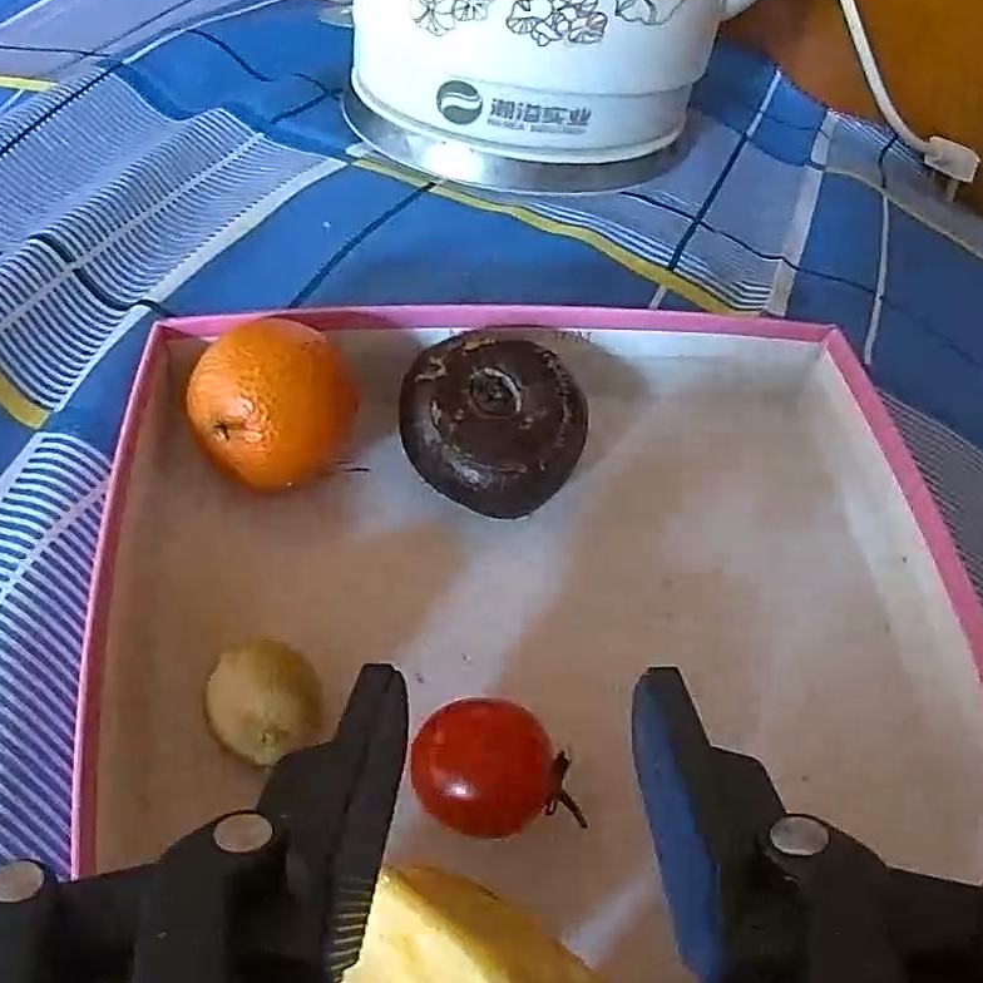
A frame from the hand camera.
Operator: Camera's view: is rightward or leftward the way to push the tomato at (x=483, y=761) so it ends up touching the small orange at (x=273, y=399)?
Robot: leftward
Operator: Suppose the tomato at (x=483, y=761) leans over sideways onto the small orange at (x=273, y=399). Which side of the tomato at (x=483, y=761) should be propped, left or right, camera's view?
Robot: left
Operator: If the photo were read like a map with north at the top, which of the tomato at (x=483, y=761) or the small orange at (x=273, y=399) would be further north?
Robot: the small orange
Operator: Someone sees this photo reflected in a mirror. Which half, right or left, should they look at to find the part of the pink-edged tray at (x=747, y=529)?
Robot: left
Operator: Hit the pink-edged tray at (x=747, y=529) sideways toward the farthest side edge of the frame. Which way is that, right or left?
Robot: left
